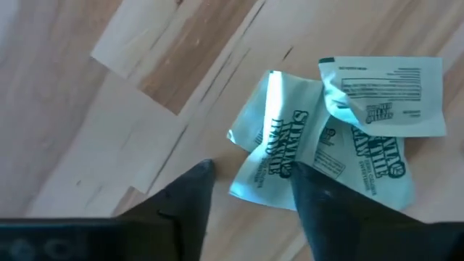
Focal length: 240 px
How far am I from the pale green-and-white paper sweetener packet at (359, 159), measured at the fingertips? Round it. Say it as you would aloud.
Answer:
five centimetres
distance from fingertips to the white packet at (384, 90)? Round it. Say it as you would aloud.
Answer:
six centimetres
